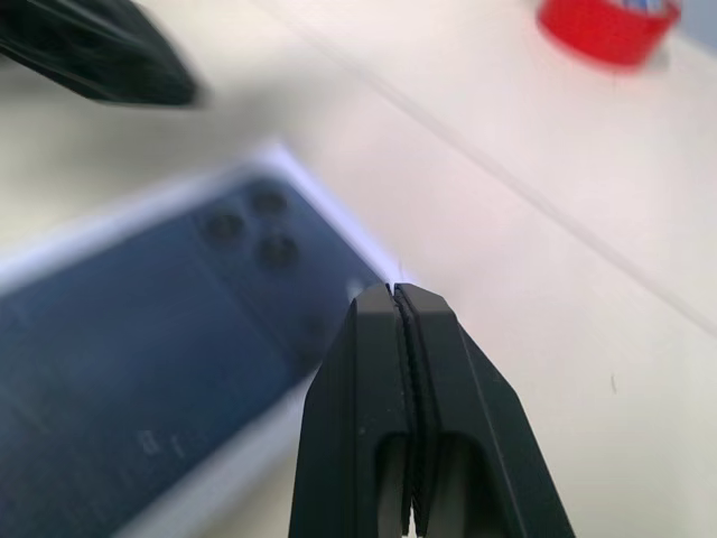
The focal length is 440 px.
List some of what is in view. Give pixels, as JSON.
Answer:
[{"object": "lid", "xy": [145, 369]}]

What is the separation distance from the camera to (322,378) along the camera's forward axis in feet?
0.230

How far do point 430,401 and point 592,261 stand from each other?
21.6 centimetres

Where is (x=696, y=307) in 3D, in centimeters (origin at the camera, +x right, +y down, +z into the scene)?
(18.7, 2.1, 23.8)

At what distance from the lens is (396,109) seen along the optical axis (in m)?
0.280

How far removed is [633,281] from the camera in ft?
0.781

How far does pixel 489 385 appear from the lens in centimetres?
6.7

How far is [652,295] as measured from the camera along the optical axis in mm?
236

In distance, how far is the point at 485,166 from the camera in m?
0.267

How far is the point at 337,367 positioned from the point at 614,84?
1.428ft

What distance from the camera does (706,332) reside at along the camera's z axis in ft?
0.751

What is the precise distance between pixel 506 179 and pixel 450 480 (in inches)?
9.20

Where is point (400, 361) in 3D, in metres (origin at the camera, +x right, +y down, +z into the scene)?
(0.007, 0.015, 0.069)

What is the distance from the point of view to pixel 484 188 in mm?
253
